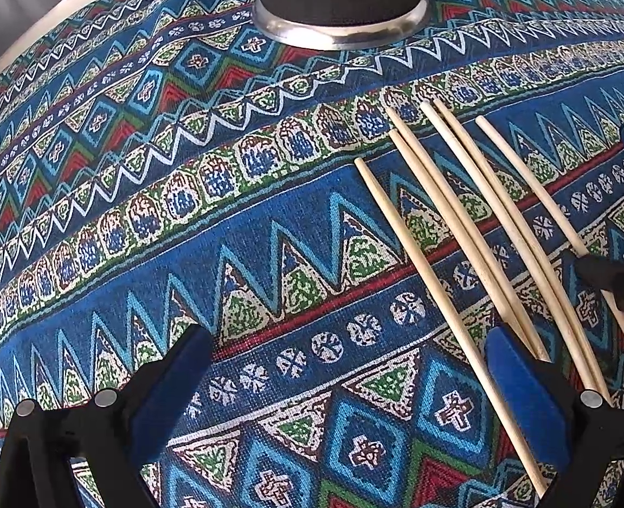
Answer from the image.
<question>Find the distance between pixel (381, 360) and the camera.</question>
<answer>11.2 cm</answer>
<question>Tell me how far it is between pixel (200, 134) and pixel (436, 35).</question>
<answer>14.2 cm</answer>
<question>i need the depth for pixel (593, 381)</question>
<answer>9.4 cm</answer>
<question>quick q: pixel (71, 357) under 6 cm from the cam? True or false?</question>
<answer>false</answer>
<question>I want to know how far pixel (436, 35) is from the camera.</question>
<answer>15.2 cm</answer>
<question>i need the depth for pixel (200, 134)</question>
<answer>14.9 cm</answer>
